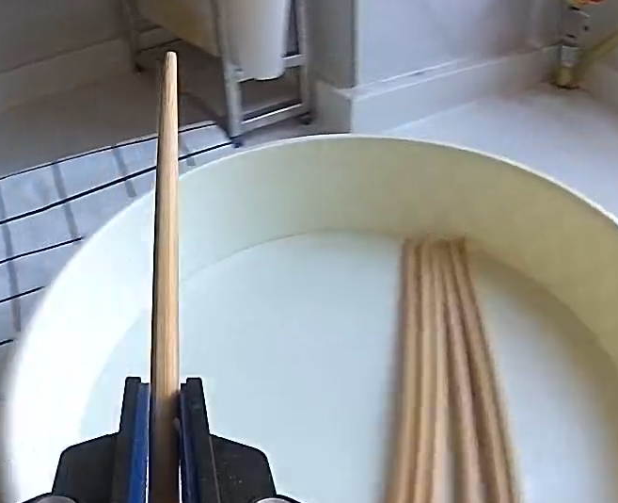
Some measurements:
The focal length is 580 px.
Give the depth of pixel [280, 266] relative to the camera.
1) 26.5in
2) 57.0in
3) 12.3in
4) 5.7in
3) 12.3in

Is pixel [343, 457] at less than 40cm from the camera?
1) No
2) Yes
2) Yes

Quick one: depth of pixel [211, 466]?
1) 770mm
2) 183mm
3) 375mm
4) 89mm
4) 89mm

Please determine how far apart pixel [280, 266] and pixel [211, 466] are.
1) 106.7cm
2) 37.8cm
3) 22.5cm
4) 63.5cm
3) 22.5cm

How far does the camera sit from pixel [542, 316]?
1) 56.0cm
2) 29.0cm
2) 29.0cm

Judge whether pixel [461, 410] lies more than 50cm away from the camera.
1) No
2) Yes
1) No

